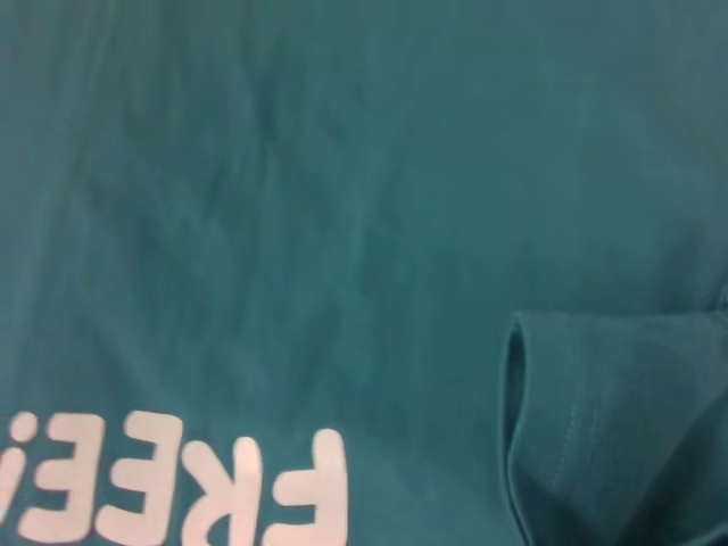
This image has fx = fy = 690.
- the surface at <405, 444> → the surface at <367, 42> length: 193 millimetres
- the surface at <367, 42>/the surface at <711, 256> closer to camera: the surface at <711, 256>
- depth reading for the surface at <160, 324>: 317 millimetres
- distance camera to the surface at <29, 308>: 345 millimetres
